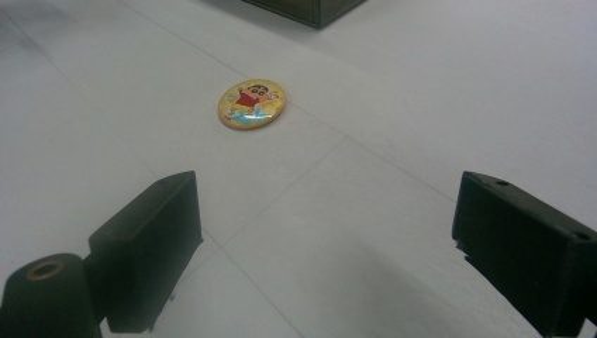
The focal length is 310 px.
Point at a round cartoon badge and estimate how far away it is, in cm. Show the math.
Location: (251, 102)
Endpoints: (218, 104), (283, 104)
Span in the image = 283 - 218 = 65 px
Actual span ≈ 4.3 cm
Depth = focal length * actual span / span in the image = 310 * 4.3 / 65 = 20.5 cm
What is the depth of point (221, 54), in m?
0.244
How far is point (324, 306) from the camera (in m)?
0.125
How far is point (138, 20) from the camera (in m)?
0.293
